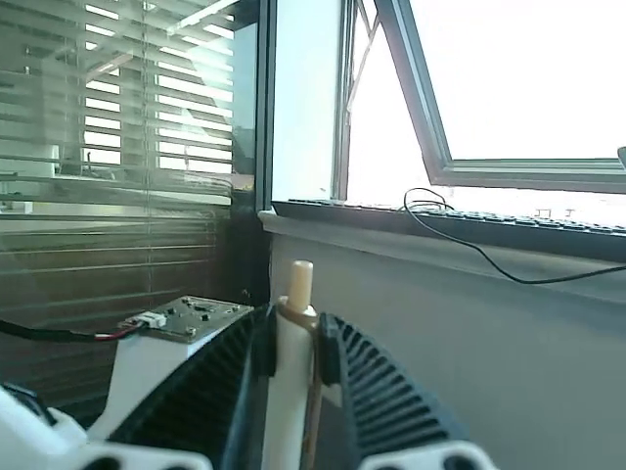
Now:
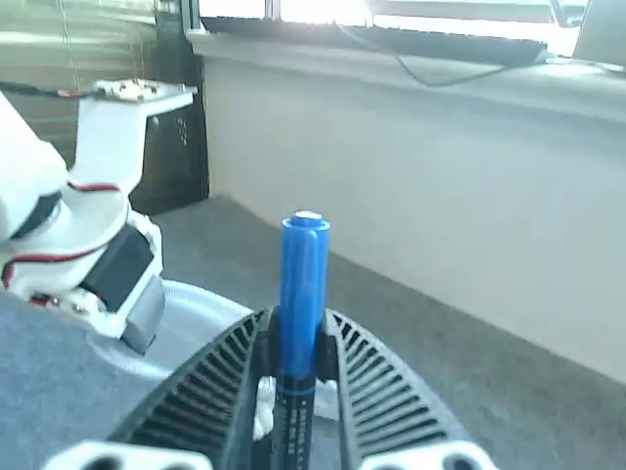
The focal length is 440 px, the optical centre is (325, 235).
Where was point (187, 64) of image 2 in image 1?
[257, 239]
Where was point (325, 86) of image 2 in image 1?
[396, 269]
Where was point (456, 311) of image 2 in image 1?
out of view
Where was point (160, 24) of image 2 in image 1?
[235, 205]
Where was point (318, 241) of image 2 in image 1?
moved
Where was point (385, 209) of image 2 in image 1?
[473, 412]
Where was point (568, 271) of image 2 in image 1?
out of view
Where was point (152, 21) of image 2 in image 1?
[228, 202]
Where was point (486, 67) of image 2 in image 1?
[592, 267]
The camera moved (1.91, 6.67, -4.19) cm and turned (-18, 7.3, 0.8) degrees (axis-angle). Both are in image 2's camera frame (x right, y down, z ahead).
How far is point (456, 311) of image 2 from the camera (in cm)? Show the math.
Match in image 1: out of view, so can't triangulate
Estimated depth ≈ 55.5 cm
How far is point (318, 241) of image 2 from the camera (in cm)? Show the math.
Match in image 1: it moved, so can't triangulate
Estimated depth ≈ 11.8 cm
